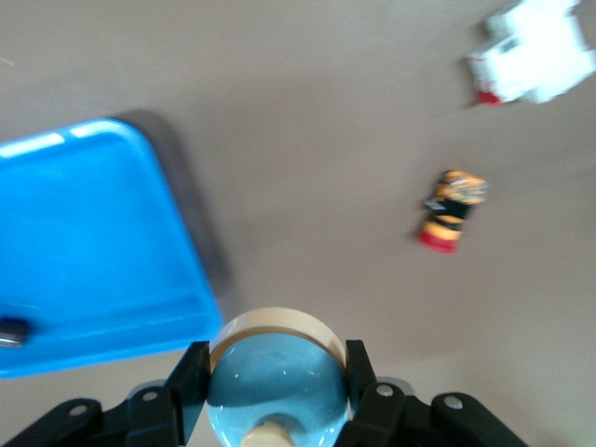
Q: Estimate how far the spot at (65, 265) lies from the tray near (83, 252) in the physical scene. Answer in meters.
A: 0.032 meters
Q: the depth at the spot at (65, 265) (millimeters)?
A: 409 millimeters
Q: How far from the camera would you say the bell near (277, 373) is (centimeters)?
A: 13.3 centimeters
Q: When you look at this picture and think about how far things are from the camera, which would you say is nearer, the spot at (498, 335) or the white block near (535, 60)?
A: the white block near (535, 60)
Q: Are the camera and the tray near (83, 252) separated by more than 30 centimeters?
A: yes
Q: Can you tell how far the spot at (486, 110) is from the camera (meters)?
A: 0.324 meters
